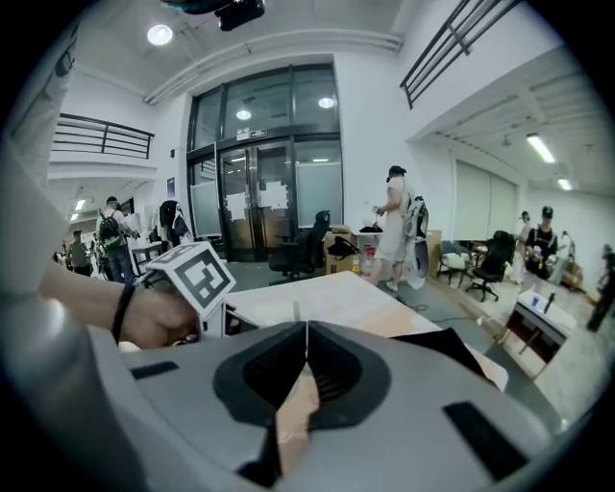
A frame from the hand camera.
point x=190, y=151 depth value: 2.40 metres
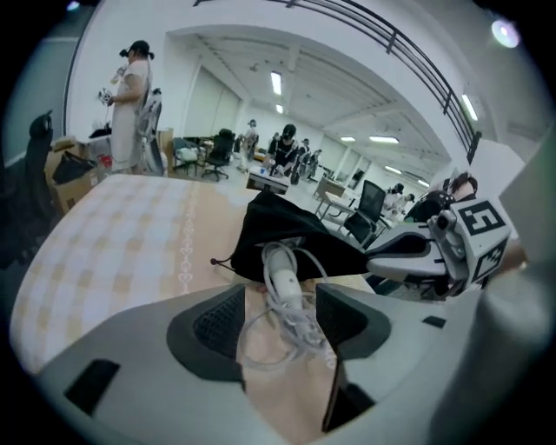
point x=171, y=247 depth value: 0.18 metres
